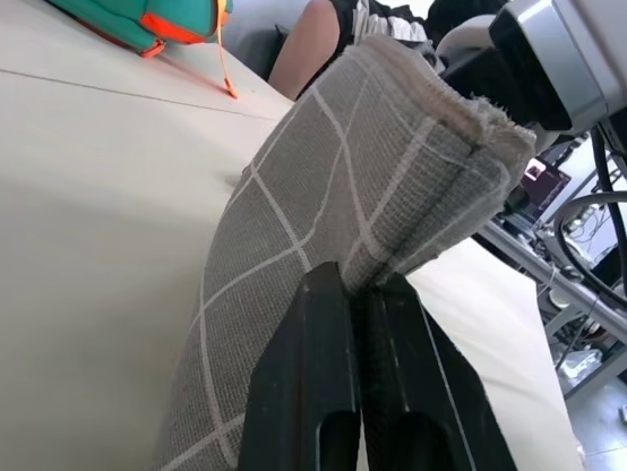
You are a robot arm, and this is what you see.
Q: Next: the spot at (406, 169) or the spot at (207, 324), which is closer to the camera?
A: the spot at (406, 169)
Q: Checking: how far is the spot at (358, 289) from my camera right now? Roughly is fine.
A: around 3 inches
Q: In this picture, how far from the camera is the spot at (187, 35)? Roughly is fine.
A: around 18 inches
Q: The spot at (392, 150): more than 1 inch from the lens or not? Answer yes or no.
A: yes
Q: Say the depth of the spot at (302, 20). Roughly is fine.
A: around 38 inches
